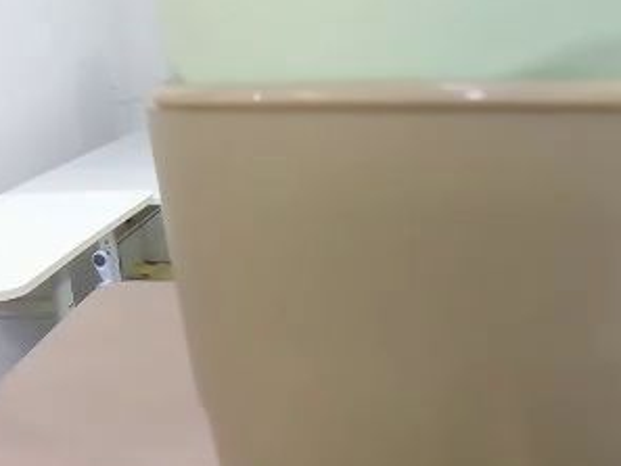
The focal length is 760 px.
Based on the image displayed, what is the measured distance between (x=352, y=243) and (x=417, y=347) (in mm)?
11

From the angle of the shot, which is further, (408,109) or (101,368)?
(101,368)

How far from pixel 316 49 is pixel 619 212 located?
3.1 cm

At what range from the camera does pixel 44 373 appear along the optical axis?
0.736 metres

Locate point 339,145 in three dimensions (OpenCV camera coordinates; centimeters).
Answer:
(0.2, -0.8, 6.5)

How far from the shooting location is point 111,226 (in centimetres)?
134.1

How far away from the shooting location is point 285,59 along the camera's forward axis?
0.232ft

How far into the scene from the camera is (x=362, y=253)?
67 millimetres

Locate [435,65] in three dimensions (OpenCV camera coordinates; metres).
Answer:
(0.011, -0.015, 0.066)

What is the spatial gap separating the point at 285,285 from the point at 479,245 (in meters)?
0.019

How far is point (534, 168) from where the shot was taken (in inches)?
2.42

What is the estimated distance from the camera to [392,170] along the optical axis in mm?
64

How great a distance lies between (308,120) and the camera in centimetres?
6.5

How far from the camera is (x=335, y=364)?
0.072 meters

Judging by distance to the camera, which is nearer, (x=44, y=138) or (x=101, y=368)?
(x=101, y=368)

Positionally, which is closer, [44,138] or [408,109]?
[408,109]

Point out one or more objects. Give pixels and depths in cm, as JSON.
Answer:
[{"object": "tan bottom cup", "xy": [469, 435], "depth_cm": 7.0}]
